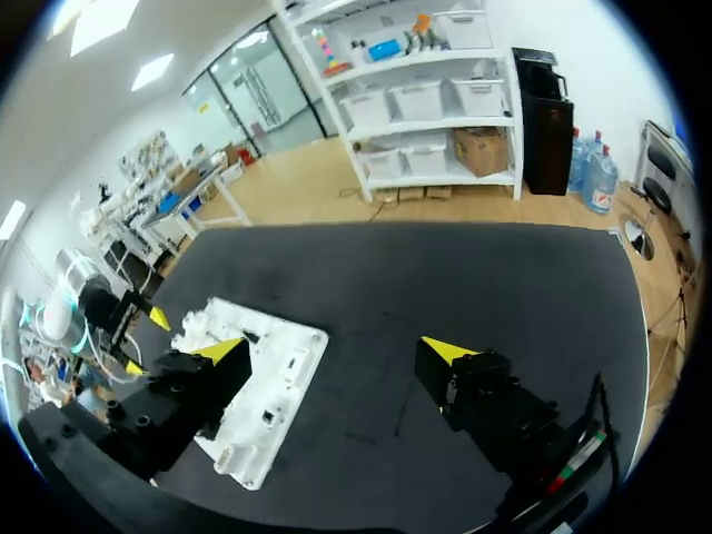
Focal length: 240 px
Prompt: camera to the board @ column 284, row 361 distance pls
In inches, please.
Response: Estimated at 10.6 in.

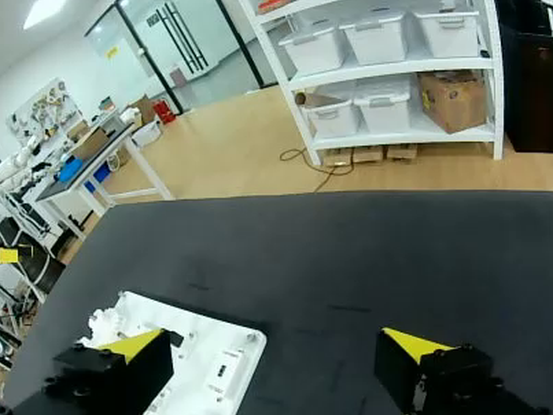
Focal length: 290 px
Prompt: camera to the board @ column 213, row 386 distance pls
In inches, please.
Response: Estimated at 9.7 in.

